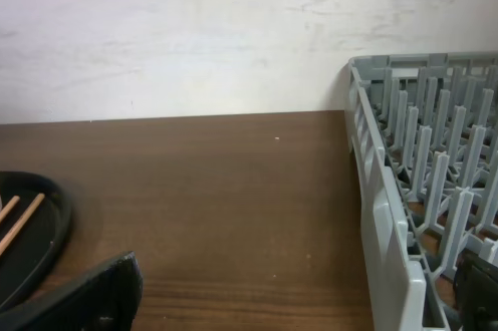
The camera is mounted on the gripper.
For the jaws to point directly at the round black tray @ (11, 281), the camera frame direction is down.
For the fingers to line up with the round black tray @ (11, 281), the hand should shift 10.4 inches to the left.
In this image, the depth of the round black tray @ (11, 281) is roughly 11.9 inches.
